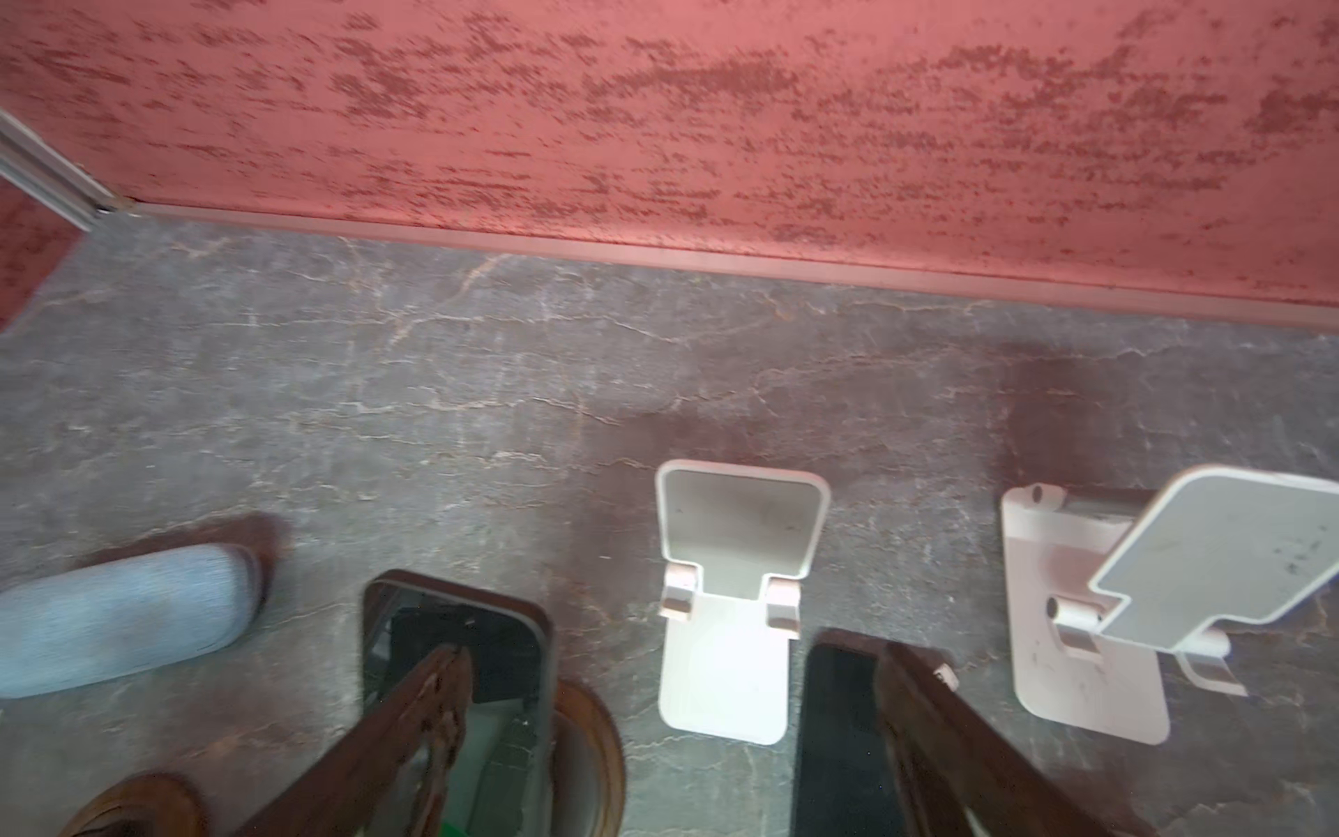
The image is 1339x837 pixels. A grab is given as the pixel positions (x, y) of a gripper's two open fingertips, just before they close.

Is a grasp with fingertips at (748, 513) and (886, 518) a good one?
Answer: No

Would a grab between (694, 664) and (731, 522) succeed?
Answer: No

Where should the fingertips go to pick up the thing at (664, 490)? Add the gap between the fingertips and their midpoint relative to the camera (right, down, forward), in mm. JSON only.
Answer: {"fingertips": [[809, 449], [824, 591]], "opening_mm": 55, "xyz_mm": [64, 43, 196]}

